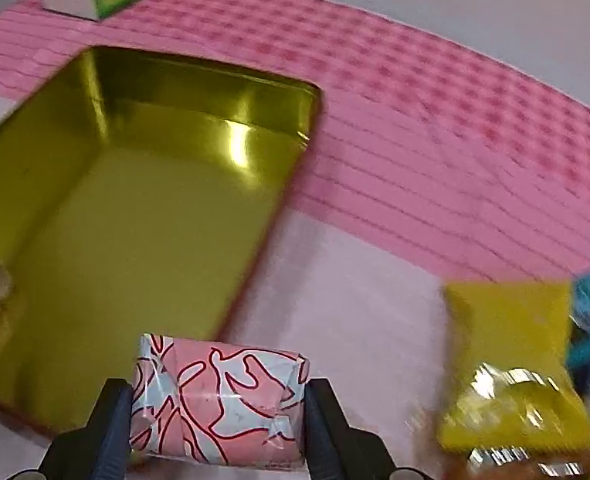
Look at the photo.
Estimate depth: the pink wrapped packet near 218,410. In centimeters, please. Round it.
Somewhere near 11 centimeters.
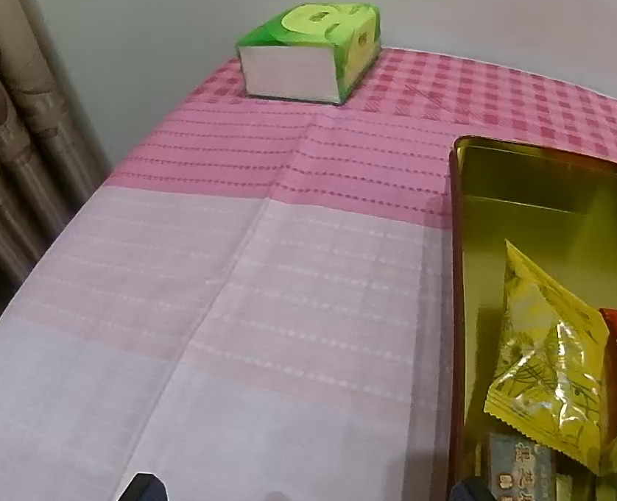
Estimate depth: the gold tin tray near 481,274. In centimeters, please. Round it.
Somewhere near 24 centimeters.
